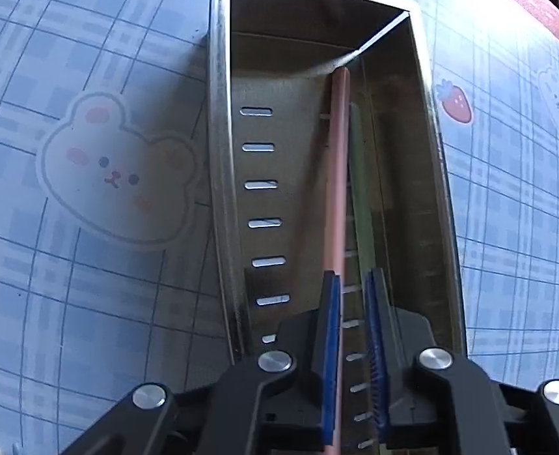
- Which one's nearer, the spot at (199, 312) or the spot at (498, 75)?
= spot at (199, 312)
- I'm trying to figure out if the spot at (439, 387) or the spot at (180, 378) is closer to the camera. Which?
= spot at (439, 387)
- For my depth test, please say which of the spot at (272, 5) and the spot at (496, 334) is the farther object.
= spot at (496, 334)
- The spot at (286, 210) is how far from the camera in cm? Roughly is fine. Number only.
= 17
